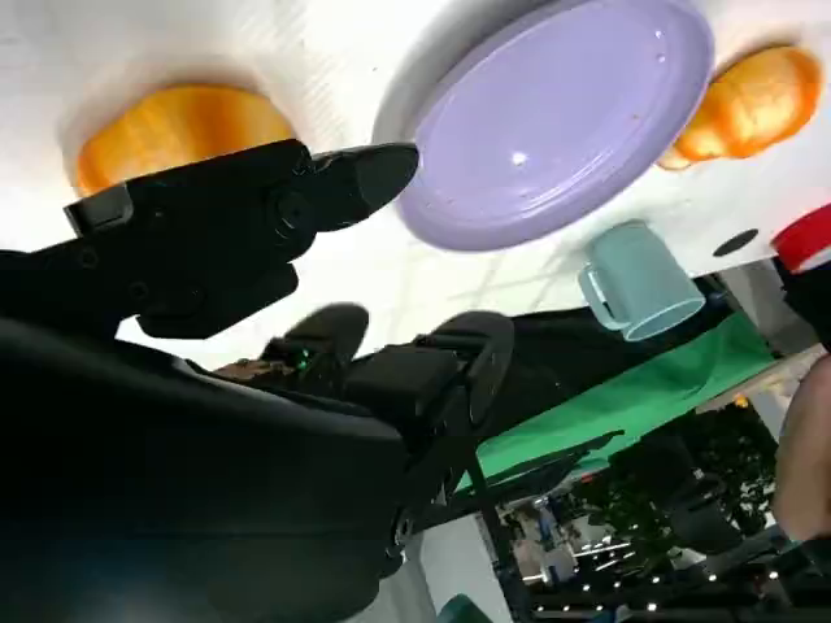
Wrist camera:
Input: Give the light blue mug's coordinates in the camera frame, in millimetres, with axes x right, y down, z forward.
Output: (194, -40, 454)
